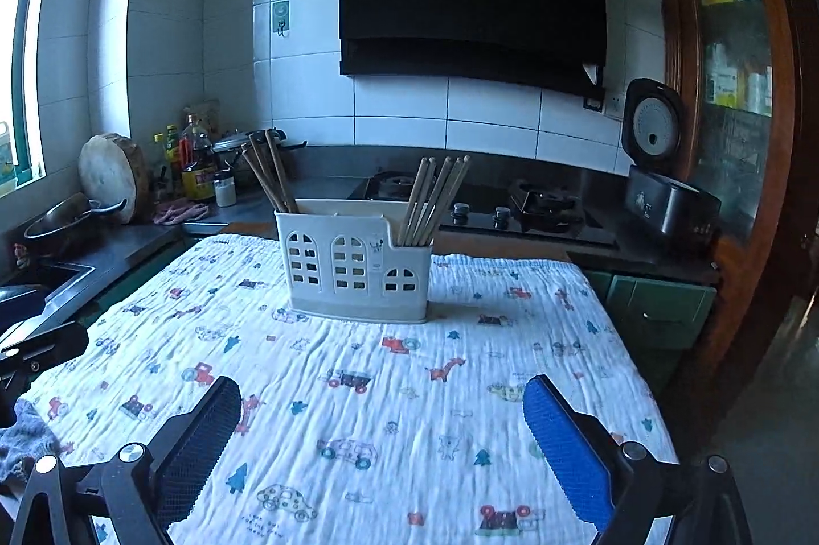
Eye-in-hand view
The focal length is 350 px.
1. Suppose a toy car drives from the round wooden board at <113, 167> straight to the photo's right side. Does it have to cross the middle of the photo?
Yes.
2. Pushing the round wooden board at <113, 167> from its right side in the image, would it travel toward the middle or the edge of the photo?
The edge.
